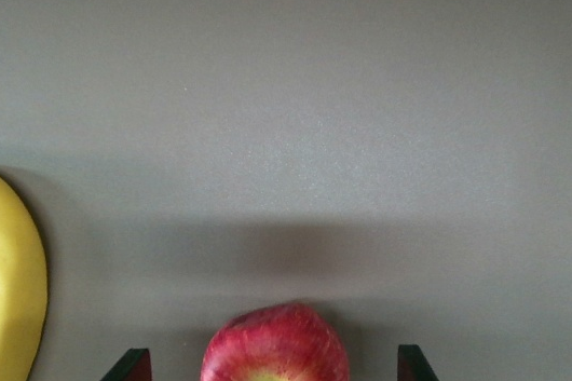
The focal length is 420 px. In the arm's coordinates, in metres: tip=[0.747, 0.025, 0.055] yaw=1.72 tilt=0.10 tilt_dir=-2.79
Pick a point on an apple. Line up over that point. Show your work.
Apple: pixel (274, 365)
Going straight down, the gripper lands at: (278, 349)
Gap right in the picture ≈ -0.002 m
Gap up in the picture ≈ -0.006 m
Picture right, in the arm's axes = (cos(yaw), sin(yaw)) = (cos(1.72), sin(1.72)) = (-0.149, 0.989)
Picture up, in the arm's axes = (-sin(yaw), cos(yaw)) = (-0.989, -0.149)
Move = gap right * picture right + gap up * picture up = -0.002 * (-0.149, 0.989) + (-0.006) * (-0.989, -0.149) = (0.006, -0.001) m
Goal = tip + move = (0.747, 0.025) + (0.006, -0.001) = (0.753, 0.024) m
Length of the move = sqrt(0.006^2 + (-0.001)^2) = 0.006 m
Lined up before the move (within 0.02 m)? 0.006 < 0.02, so yes
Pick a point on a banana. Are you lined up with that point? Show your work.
Banana: pixel (1, 280)
Going straight down, the gripper lands at: (278, 349)
Gap right in the picture ≈ -0.136 m
Gap up in the picture ≈ 0.025 m
Picture right, in the arm's axes = (cos(yaw), sin(yaw)) = (cos(1.72), sin(1.72)) = (-0.149, 0.989)
Picture up, in the arm's axes = (-sin(yaw), cos(yaw)) = (-0.989, -0.149)
Move = gap right * picture right + gap up * picture up = -0.136 * (-0.149, 0.989) + 0.025 * (-0.989, -0.149) = (-0.004, -0.138) m
Goal = tip + move = (0.747, 0.025) + (-0.004, -0.138) = (0.743, -0.113) m
Length of the move = sqrt((-0.004)^2 + (-0.138)^2) = 0.138 m
Lined up (within 0.02 m)? 0.138 >= 0.02, so no
